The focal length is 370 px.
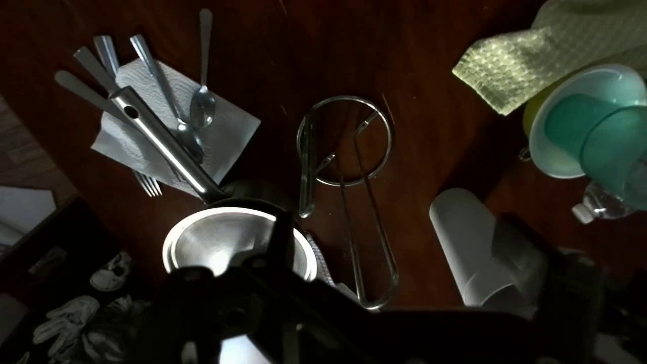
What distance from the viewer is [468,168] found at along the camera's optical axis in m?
0.528

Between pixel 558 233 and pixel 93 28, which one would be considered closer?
pixel 93 28

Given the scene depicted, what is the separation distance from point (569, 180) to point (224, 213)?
0.493m

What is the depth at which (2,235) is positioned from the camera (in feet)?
4.684

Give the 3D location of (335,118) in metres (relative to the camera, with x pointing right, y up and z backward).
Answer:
(0.012, 0.085, -0.479)

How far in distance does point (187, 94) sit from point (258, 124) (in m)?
0.090

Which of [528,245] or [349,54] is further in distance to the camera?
[349,54]

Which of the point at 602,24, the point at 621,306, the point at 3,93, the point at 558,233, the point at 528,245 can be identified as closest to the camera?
the point at 621,306

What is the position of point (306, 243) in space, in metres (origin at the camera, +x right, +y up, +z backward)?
(-0.025, -0.073, -0.459)

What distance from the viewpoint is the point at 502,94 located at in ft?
1.427

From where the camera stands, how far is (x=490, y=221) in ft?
1.481

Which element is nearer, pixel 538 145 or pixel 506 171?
pixel 538 145

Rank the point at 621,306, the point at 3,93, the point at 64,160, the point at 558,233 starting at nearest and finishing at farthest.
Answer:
the point at 621,306, the point at 3,93, the point at 64,160, the point at 558,233

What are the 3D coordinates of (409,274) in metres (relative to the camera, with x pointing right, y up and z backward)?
(0.138, -0.153, -0.622)

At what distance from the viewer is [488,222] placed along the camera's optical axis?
0.449m

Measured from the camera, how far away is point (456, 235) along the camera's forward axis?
1.502ft

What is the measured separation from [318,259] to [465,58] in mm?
344

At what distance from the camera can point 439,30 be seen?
43.5cm

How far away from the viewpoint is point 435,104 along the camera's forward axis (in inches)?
18.84

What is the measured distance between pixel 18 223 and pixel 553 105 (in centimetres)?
175.3

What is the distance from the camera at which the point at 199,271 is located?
0.109m

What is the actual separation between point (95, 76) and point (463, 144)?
0.469 metres

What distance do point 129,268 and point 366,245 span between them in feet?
1.264
